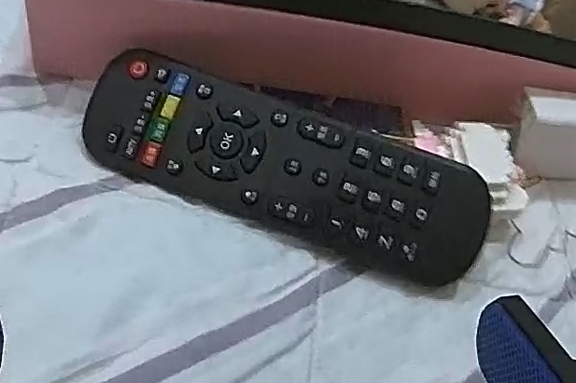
Suppose the planner mirrors the frame horizontally. Which side, right or left, holds the small white box at (567, 134)? Format: JSON
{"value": "left"}

Where, left or right, would the small white box at (567, 134) be in a left-right mirrored copy of the picture? Format: JSON
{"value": "left"}

If I pad the canvas so the black remote control ends up centred, which side needs no padding, right or left? Format: JSON
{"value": "left"}

